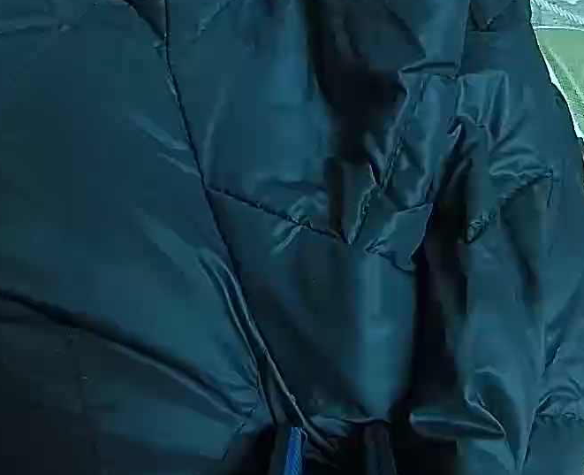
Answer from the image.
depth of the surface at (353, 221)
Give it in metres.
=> 0.117 meters
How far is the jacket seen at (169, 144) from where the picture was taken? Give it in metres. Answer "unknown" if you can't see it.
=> 0.121 meters
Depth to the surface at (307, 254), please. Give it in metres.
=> 0.115 meters
